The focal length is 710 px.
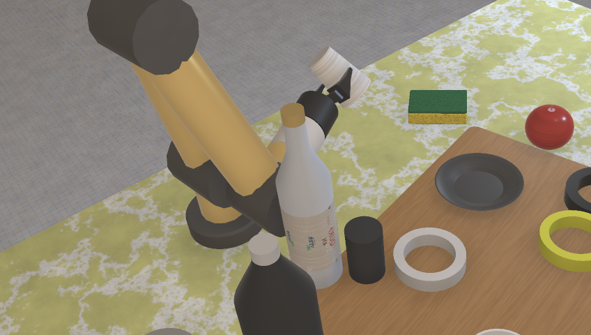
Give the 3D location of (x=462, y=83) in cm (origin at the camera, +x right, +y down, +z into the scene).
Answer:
(33.1, -16.6, 139.7)

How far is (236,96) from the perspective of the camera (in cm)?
268.1

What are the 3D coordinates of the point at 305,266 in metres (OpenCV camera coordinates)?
(0.015, 0.142, 1.016)

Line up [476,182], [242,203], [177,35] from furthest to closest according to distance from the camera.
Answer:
1. [476,182]
2. [242,203]
3. [177,35]

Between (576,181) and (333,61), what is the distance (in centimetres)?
43.7

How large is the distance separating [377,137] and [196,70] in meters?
0.48

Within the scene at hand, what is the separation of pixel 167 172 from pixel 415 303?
0.54 m

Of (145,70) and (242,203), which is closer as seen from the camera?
(145,70)

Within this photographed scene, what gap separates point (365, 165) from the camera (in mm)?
1245

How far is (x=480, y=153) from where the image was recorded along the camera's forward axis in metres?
1.20

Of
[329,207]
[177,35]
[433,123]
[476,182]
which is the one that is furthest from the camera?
[433,123]

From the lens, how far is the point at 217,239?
1115mm

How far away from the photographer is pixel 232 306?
1043mm

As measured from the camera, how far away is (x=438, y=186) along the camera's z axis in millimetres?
1154

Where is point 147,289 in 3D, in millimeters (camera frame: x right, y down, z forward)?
(-229, 189, 1089)

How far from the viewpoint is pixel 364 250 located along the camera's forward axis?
99.5 centimetres

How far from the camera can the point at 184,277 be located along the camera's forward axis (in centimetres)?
109.9

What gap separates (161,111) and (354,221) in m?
0.32

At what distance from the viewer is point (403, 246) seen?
3.468ft

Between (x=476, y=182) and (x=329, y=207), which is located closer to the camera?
(x=329, y=207)

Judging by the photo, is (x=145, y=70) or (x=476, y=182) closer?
(x=145, y=70)

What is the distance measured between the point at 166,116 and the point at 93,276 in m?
0.32

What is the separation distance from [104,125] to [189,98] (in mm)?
1814
